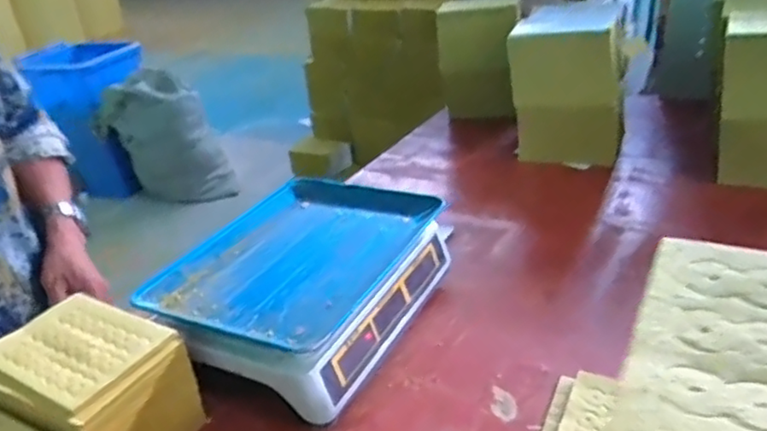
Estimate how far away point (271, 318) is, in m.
0.713
